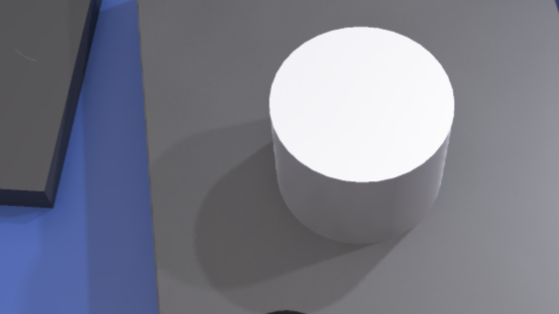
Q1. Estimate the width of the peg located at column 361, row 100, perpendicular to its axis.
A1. ~4.3 centimeters

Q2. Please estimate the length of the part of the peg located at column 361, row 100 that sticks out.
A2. ~3.3 centimeters

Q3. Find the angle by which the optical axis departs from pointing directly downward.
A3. ~30°

